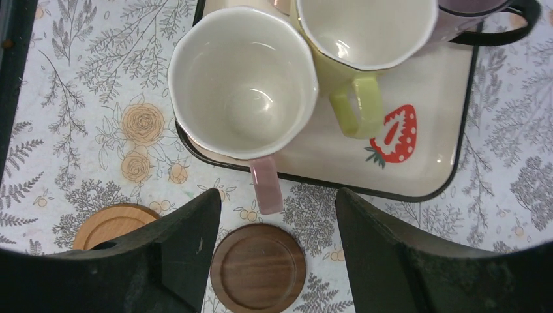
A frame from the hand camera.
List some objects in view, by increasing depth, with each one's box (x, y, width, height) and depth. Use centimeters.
- pink mug: [168, 7, 150, 207]; 19.4 cm
- light brown wooden coaster: [73, 204, 86, 46]; 25.6 cm
- dark brown wooden coaster: [211, 224, 95, 89]; 26.6 cm
- white tray: [180, 0, 297, 201]; 27.9 cm

